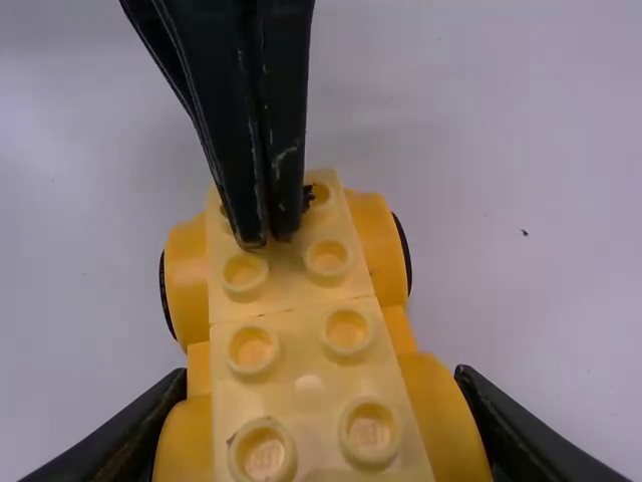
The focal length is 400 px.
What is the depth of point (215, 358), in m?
0.068
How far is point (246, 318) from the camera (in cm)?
7.1
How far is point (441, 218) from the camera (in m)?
0.136
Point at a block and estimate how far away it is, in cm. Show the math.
Pixel: (311, 404)
Edges: (211, 394), (404, 389)
Span in pixels = √((404 − 211)² + (394 − 389)²) = 193 px
True span ≈ 3.1 cm
Distance = focal length × true span / span in pixels = 400 × 3.1 / 193 = 6.4 cm
